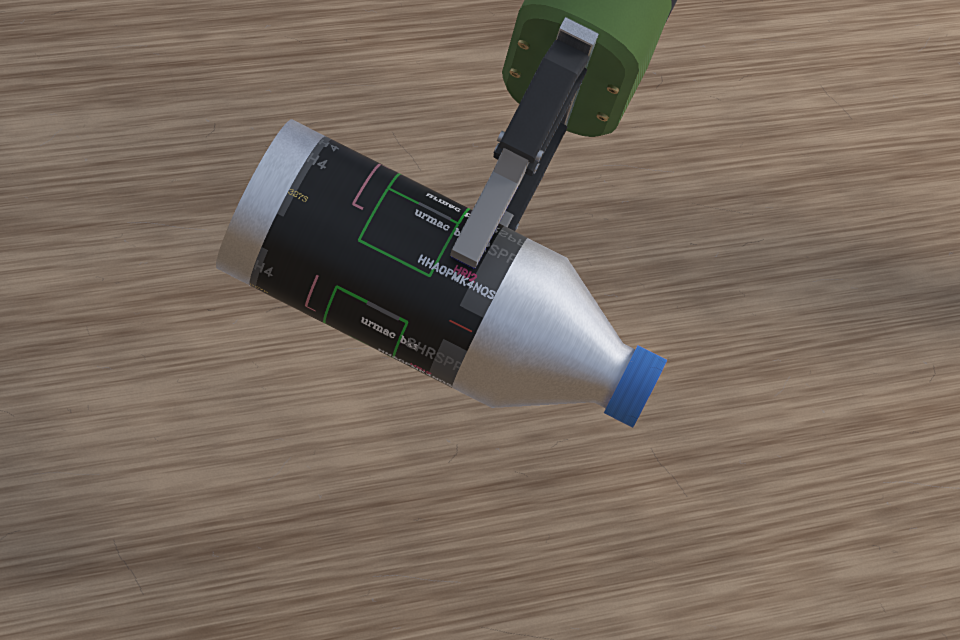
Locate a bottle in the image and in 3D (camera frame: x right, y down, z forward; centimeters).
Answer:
(419,297), at (-2.3, -0.9, 129.0)

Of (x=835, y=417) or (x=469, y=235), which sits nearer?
(x=469, y=235)

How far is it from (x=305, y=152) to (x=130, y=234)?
0.860ft

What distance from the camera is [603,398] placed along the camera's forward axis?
131.1 centimetres

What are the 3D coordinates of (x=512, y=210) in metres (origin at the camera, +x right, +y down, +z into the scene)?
(0.013, -0.045, 1.372)

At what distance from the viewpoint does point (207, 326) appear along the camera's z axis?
1.499 metres

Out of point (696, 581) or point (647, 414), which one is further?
point (647, 414)

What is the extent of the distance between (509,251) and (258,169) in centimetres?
10.2

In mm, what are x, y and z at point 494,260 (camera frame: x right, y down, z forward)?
(6, -23, 1295)

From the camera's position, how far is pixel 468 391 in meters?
1.310

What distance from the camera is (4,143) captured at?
5.207 feet

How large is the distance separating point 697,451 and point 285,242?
279 mm

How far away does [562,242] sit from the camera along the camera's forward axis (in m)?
1.613

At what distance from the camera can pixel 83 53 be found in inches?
65.65

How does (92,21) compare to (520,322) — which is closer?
(520,322)

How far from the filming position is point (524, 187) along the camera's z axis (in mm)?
1373

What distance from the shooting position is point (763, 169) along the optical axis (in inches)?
67.19

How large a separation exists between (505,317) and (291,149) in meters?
0.106
